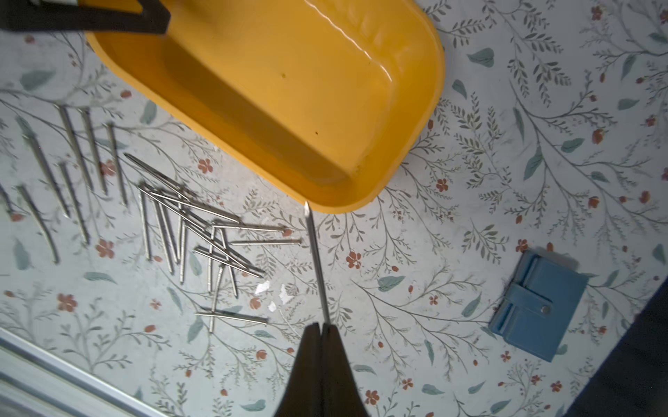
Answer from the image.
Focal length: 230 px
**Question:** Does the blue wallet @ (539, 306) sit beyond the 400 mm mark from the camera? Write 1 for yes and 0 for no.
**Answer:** 0

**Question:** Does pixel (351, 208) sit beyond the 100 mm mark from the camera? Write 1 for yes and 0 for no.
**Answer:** 1

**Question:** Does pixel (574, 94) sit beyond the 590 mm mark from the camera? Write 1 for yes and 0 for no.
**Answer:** 0

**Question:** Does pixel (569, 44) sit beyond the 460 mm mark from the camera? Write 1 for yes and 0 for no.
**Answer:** 0

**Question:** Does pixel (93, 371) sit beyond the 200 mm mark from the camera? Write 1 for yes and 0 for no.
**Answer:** 1

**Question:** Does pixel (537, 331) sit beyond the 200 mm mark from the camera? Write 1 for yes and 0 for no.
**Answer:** 1

